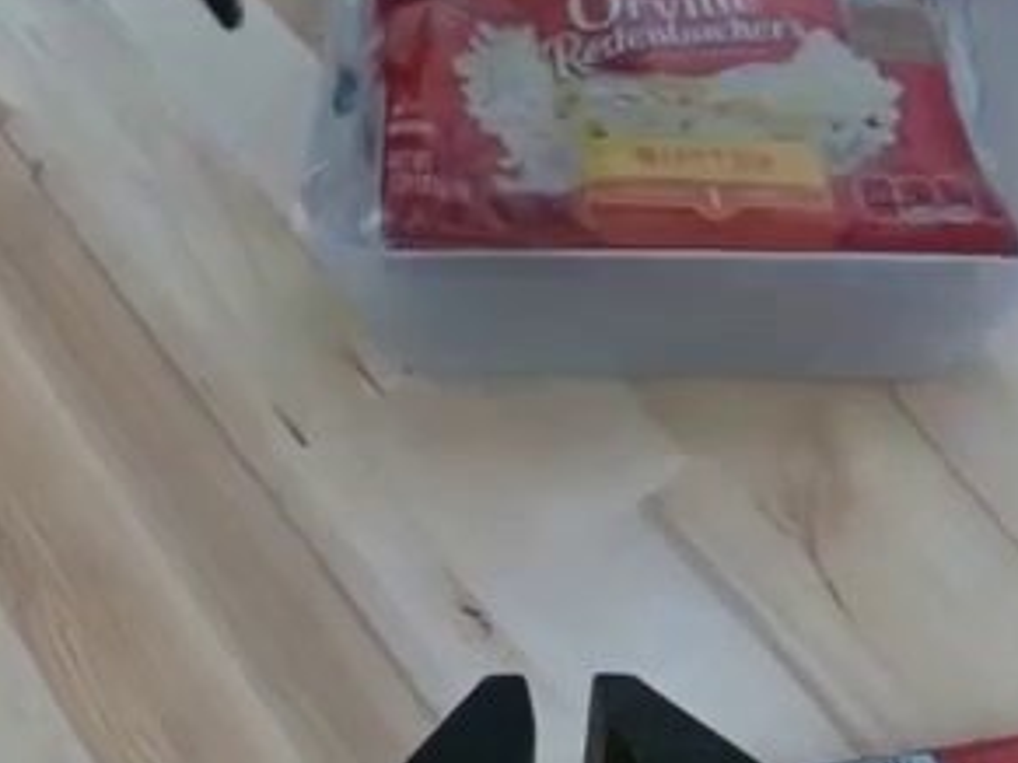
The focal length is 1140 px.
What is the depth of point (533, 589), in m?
0.301
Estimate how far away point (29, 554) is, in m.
0.315
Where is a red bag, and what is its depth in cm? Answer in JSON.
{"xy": [645, 103], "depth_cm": 28.5}
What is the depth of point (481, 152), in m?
0.274
